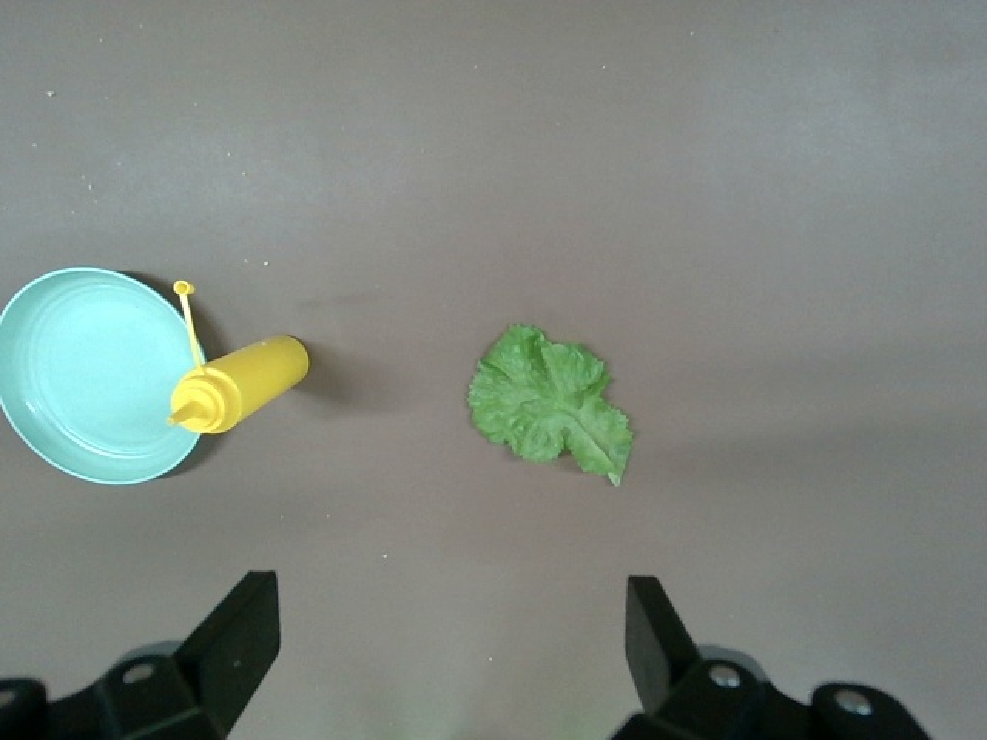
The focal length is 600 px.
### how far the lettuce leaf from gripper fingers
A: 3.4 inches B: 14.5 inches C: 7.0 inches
B

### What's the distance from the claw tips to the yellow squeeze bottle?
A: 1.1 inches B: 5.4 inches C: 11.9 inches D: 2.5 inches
C

